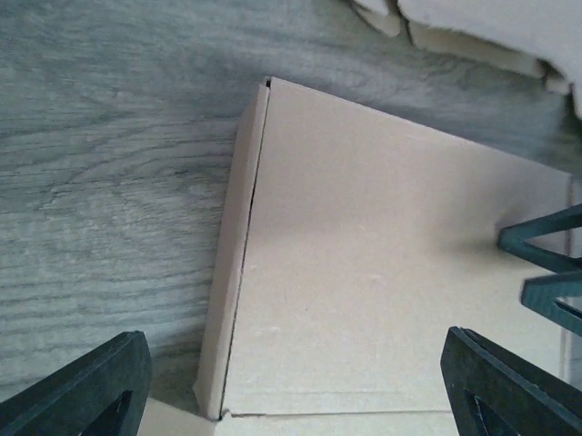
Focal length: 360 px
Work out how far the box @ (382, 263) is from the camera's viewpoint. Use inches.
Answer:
roughly 8.4 in
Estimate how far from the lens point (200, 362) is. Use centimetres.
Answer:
roughly 22.8 cm
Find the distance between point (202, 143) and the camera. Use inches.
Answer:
roughly 9.6 in
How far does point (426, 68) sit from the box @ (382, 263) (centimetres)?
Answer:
roughly 20.3 cm
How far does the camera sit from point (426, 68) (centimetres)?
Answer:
roughly 31.7 cm
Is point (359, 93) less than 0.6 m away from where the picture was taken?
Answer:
yes
